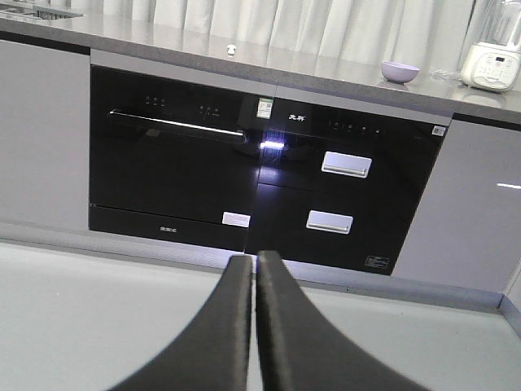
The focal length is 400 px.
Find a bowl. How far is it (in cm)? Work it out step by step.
Pixel: (396, 72)
Opposite edges: (381, 70), (415, 75)
Size in pixels = sqrt((415 - 381)^2 + (75 - 70)^2) = 34 px
Real size: about 11.3 cm
Depth = focal length * real size / size in pixels = 400 * 11.3 / 34 = 132.9 cm
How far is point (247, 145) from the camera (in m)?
1.368
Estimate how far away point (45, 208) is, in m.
1.470
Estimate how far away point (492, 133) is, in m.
1.334
